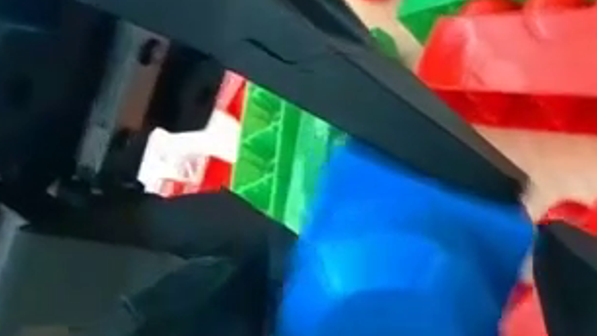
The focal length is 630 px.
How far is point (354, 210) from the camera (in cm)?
9.0
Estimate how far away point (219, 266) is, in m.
0.085
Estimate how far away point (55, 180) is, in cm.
12.9
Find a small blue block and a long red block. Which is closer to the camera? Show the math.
Small blue block: pixel (412, 249), depth ≈ 7.9 cm
Long red block: pixel (560, 67), depth ≈ 22.7 cm
Comparison: 7.9 < 22.7
Closer: small blue block
